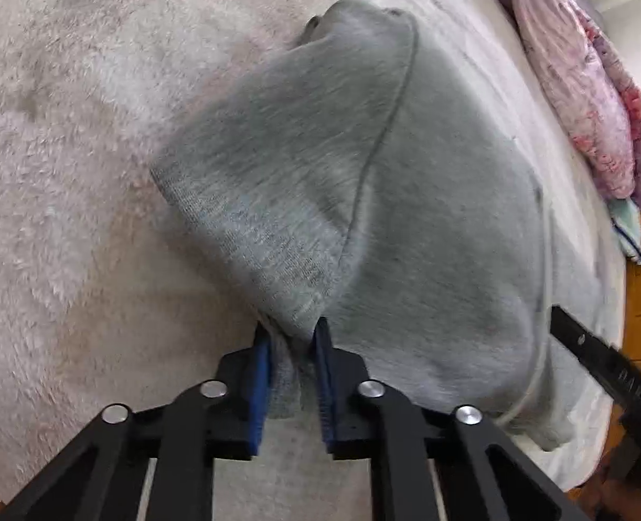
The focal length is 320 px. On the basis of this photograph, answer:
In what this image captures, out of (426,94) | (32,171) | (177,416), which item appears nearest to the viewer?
(177,416)

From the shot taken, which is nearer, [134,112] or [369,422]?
[369,422]

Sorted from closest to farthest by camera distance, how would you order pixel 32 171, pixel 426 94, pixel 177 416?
pixel 177 416, pixel 32 171, pixel 426 94

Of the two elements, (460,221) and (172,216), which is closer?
(172,216)

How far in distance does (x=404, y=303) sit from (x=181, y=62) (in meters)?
0.168

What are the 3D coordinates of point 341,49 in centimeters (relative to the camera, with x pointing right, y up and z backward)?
(1.2, 9.4, -12.2)

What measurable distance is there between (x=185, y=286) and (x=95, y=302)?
0.040 m

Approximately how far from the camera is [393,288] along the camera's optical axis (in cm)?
15.1

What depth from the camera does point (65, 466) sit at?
43 millimetres

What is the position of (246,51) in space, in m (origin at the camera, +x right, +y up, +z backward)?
(-0.039, 0.116, -0.149)

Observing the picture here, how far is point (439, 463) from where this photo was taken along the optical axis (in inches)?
2.71

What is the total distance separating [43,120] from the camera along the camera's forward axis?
97 millimetres

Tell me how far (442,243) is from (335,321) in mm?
70

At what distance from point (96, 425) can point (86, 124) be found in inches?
4.99

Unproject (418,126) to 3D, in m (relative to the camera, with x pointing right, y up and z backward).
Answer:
(0.051, 0.067, -0.147)

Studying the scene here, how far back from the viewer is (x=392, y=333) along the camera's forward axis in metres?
0.153

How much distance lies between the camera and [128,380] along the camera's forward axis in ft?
0.359

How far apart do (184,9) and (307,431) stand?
247 millimetres

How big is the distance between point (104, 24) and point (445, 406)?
29.1cm

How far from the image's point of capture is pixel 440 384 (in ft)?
0.538

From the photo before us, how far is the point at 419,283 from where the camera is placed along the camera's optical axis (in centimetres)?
15.6

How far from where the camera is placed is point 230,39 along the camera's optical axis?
0.475 ft

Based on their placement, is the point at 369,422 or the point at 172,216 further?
the point at 172,216
